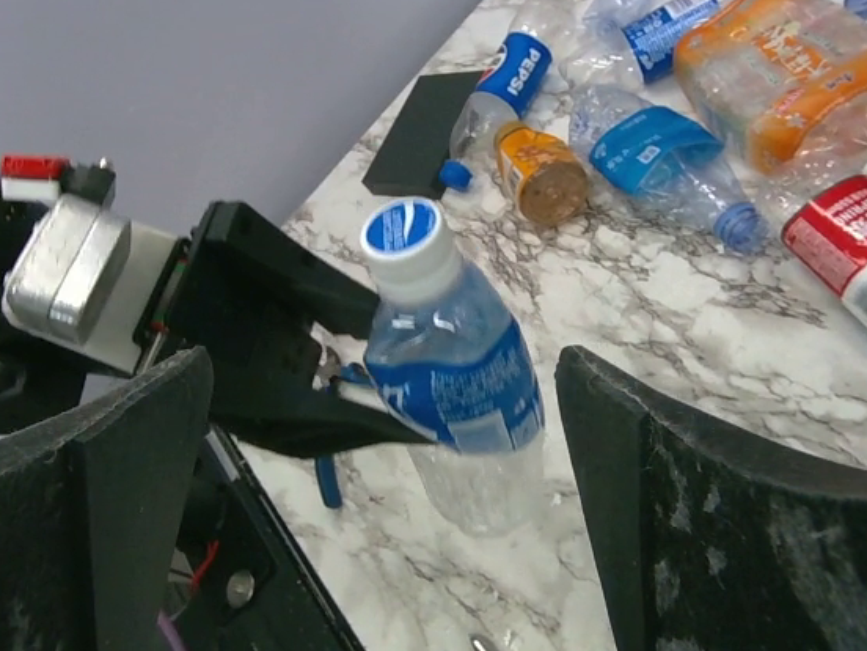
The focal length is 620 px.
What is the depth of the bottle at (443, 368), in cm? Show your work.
Physical size ≈ 5.8 cm
Endpoints: (383, 398), (520, 332)
Size in pixels = √((520 - 383)² + (398 - 332)²) = 152 px
Depth = focal length × physical size / size in pixels = 620 × 5.8 / 152 = 23.7 cm
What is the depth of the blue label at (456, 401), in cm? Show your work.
Physical size ≈ 5.7 cm
Endpoints: (399, 419), (536, 378)
Size in pixels = √((536 - 399)² + (419 - 378)²) = 143 px
Depth = focal length × physical size / size in pixels = 620 × 5.7 / 143 = 24.7 cm
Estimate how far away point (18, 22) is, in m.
0.57
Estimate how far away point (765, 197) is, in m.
0.41
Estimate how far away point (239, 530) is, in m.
0.56
